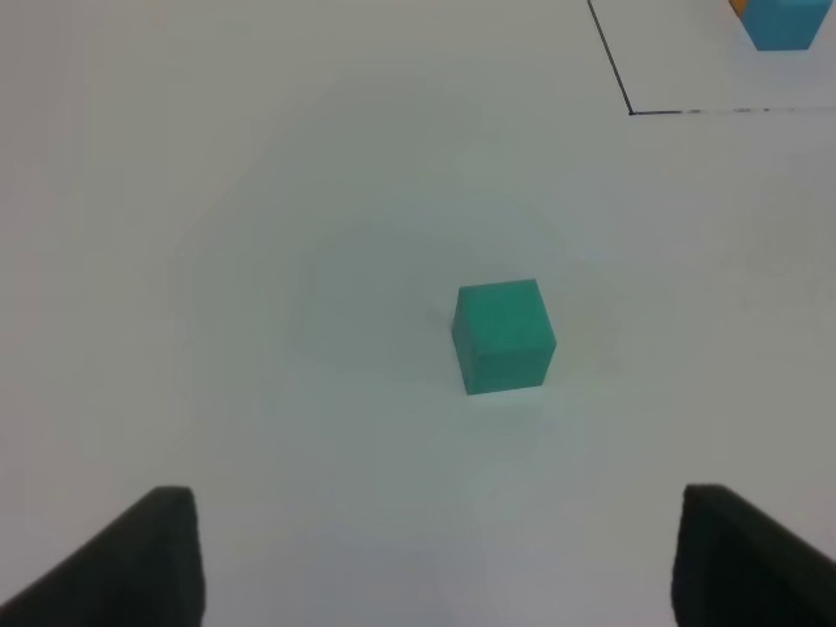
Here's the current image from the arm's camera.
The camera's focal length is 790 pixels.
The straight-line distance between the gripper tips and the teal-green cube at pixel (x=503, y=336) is 10in.
